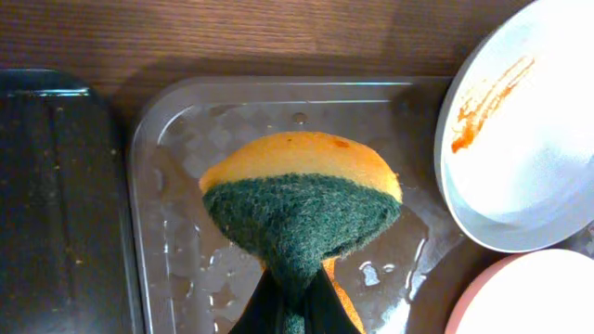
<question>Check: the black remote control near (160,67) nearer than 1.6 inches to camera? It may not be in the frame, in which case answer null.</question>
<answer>null</answer>
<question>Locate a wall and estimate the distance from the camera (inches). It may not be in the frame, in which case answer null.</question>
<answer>null</answer>
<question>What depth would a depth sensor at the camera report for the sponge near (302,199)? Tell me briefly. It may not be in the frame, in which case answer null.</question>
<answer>Somewhere near 3.0 inches.</answer>
